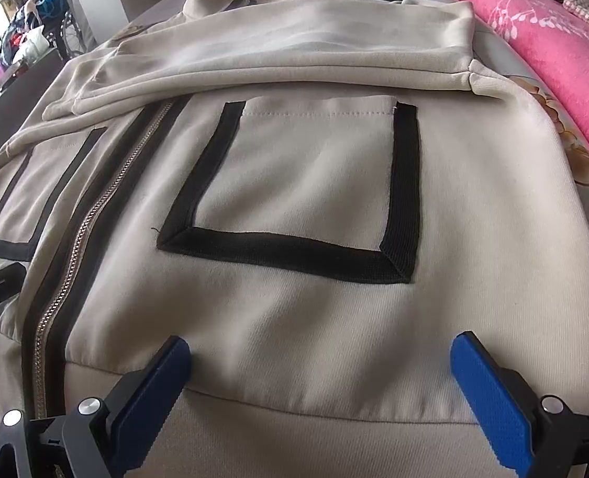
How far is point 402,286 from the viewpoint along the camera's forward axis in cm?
11.8

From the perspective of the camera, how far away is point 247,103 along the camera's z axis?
19.7 centimetres

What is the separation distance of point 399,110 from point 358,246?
10.1cm

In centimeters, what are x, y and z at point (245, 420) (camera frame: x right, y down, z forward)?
(-1.8, 6.3, 9.9)

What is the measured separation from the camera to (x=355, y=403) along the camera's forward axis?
9.8 centimetres

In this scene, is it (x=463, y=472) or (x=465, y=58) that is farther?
(x=465, y=58)

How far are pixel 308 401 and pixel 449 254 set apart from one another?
0.080m

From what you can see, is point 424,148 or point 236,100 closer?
point 424,148

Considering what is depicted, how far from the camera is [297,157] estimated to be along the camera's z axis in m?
0.164

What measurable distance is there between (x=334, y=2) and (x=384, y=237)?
0.884 ft

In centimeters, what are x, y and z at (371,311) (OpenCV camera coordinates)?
(2.8, 2.7, 11.5)

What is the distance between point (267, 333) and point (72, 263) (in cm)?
12.0

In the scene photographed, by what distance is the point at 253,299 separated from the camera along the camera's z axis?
12.5 centimetres

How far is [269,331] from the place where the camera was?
0.117 metres

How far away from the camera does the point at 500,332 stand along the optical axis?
0.099 m

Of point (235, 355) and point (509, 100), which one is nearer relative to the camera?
point (235, 355)

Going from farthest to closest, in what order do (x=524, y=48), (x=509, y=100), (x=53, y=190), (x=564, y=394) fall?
(x=524, y=48) > (x=53, y=190) > (x=509, y=100) > (x=564, y=394)

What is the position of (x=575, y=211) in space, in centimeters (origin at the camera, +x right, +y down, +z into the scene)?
(12.1, -1.4, 10.0)

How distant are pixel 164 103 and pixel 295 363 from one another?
0.214m

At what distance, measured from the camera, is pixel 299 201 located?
0.147 m

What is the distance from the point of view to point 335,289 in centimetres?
12.2

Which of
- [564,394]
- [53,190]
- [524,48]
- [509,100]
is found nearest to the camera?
[564,394]

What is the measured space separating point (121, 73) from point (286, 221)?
0.258m
